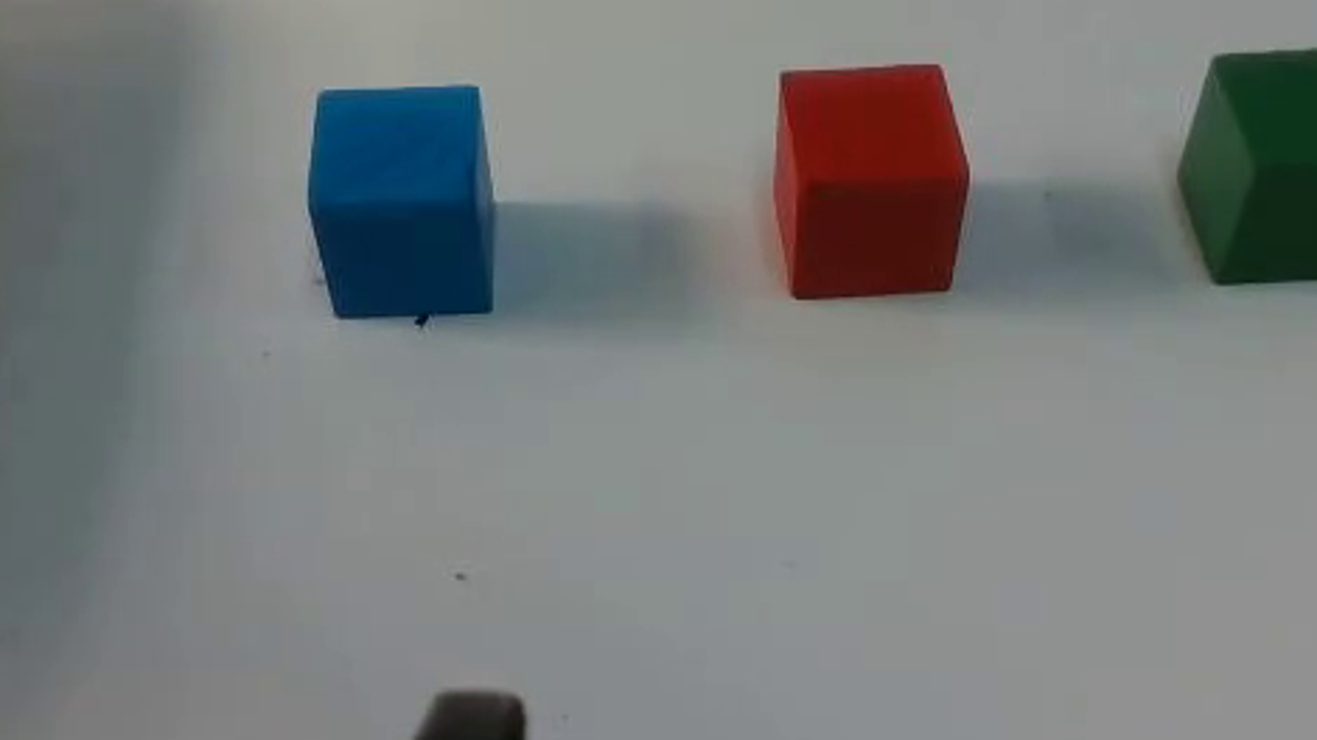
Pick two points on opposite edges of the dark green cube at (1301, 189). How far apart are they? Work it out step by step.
Real span: about 6.9 cm
Edge pixels: (1296, 52), (1306, 282)
Apparent span = sqrt((1306 - 1296)^2 + (282 - 52)^2) = 230 px
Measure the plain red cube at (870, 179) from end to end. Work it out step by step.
Real span: about 7.0 cm
Edge pixels: (865, 67), (877, 296)
Apparent span = sqrt((877 - 865)^2 + (296 - 67)^2) = 229 px
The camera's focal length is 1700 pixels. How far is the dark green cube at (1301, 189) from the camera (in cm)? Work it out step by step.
Depth = focal length * real span / apparent span = 1700 * 6.9 / 230 = 51.0 cm
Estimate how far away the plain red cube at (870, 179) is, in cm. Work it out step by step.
Depth = focal length * real span / apparent span = 1700 * 7.0 / 229 = 52.0 cm
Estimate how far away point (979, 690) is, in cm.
43.5
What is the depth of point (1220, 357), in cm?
50.2
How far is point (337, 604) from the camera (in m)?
0.462
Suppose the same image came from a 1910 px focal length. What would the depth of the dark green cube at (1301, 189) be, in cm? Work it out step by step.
Depth = focal length * real span / apparent span = 1910 * 6.9 / 230 = 57.3 cm
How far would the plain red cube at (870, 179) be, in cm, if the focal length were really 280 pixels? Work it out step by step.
Depth = focal length * real span / apparent span = 280 * 7.0 / 229 = 8.6 cm
